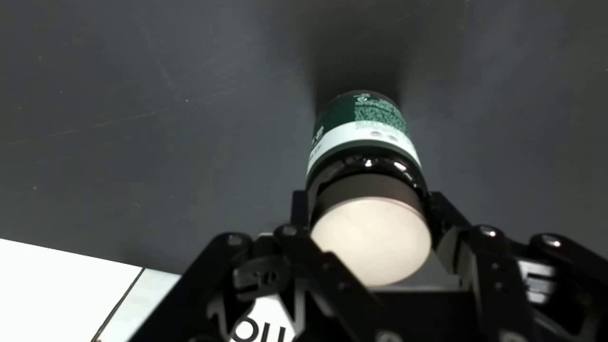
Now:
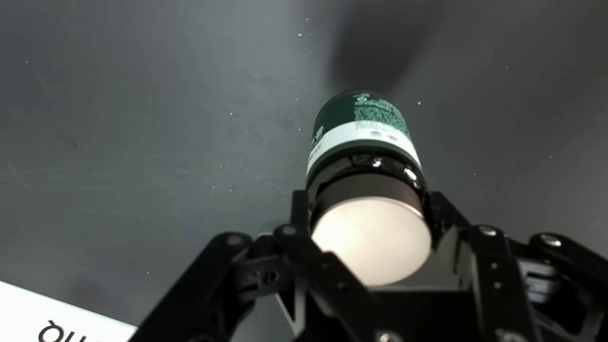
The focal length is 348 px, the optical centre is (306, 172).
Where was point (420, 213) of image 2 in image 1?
moved
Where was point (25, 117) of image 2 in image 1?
out of view
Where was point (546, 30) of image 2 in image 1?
out of view
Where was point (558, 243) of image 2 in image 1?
on the gripper
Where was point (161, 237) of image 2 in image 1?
hidden
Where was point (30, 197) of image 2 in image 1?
[191, 122]
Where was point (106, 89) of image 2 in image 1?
out of view
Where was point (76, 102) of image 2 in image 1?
out of view
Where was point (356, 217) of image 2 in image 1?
moved
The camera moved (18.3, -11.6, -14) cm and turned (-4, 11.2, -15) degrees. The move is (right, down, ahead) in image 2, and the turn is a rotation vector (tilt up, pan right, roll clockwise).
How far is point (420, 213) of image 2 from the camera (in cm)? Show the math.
Match in image 1: it moved, so can't triangulate
Estimated depth ≈ 13.9 cm
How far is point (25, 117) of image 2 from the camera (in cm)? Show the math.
Match in image 1: out of view, so can't triangulate
Estimated depth ≈ 34.0 cm
